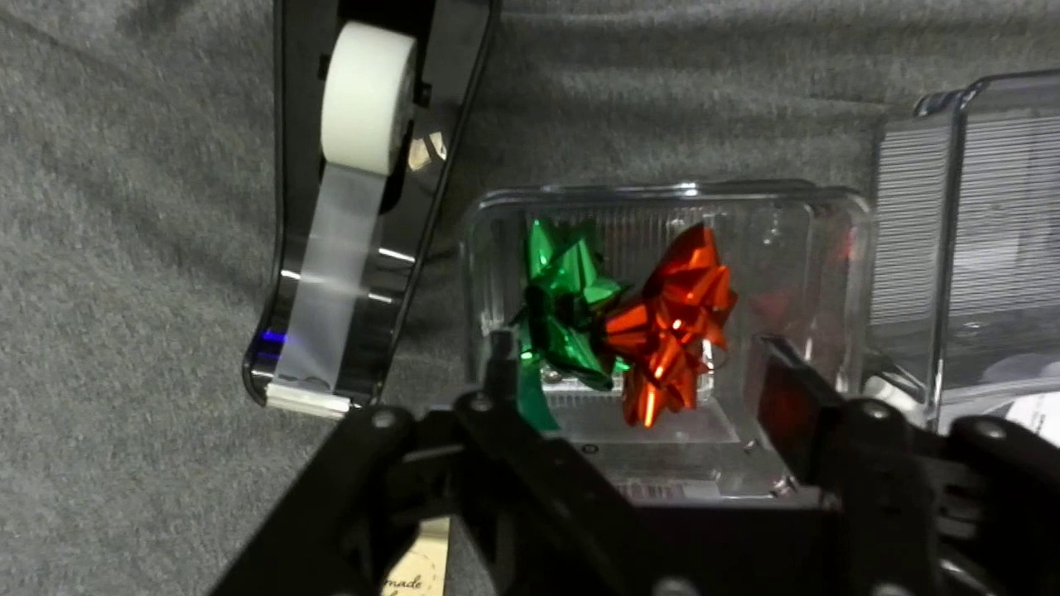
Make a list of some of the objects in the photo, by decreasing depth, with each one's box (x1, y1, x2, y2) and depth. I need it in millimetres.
1. clear plastic container: [866, 71, 1060, 430], 266 mm
2. red gift bow: [604, 224, 737, 427], 185 mm
3. white tape roll: [320, 22, 416, 175], 176 mm

